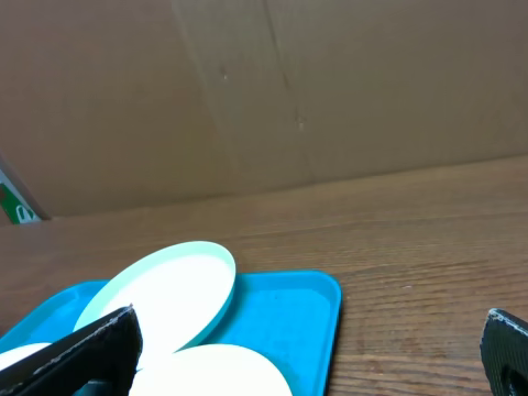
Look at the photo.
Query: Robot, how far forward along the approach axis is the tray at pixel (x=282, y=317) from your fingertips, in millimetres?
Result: 209 mm
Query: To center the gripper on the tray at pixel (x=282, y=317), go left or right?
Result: left
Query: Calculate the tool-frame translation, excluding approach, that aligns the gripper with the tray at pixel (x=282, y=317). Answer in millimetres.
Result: 29 mm to the left, 193 mm down
